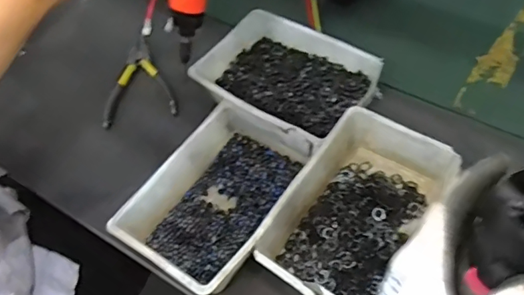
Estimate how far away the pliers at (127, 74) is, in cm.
67.7
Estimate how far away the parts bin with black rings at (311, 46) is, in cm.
60.9
